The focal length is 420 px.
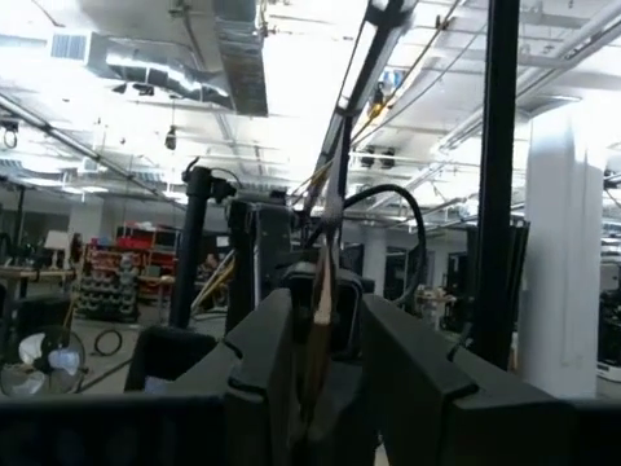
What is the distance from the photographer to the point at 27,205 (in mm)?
5059

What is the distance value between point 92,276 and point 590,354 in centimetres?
528.0

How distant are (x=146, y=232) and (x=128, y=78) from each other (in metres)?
2.35

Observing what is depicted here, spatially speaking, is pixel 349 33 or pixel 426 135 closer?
pixel 349 33

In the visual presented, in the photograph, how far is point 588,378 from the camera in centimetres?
358.8

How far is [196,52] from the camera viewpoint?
3.37 m

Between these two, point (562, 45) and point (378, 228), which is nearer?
point (562, 45)

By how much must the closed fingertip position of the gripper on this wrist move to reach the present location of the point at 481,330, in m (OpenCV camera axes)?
(0.230, 0.115, 0.474)

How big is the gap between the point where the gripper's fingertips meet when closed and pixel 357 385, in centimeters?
10.9

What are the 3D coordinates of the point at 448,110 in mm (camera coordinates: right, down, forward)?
(1296, -1155, 4010)

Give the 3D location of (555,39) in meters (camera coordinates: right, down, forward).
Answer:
(1.728, -1.367, 3.014)

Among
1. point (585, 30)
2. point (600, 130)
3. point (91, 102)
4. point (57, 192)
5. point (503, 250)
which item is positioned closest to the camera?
point (503, 250)

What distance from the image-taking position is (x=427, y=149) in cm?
479.1

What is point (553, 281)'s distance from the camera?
363.9 centimetres

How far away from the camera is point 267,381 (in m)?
0.06

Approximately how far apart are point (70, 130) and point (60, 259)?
1.57 meters

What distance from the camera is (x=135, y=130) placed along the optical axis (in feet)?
16.40

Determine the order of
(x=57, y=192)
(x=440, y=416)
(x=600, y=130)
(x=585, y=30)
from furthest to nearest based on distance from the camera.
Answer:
(x=57, y=192)
(x=600, y=130)
(x=585, y=30)
(x=440, y=416)

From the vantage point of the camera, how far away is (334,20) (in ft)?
9.72

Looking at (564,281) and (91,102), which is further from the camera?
(91,102)

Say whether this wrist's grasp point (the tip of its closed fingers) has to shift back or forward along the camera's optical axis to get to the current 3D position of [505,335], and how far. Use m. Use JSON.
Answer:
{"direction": "forward", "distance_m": 0.474}

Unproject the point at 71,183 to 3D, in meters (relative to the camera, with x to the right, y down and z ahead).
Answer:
(-3.093, -0.646, 5.276)

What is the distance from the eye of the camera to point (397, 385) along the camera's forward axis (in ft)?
0.26

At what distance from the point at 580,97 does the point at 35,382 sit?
4914 mm

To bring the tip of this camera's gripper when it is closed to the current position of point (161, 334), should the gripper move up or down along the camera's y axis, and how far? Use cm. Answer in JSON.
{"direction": "down", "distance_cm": 3.5}

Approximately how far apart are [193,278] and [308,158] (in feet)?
14.55

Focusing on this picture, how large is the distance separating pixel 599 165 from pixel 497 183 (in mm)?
4111
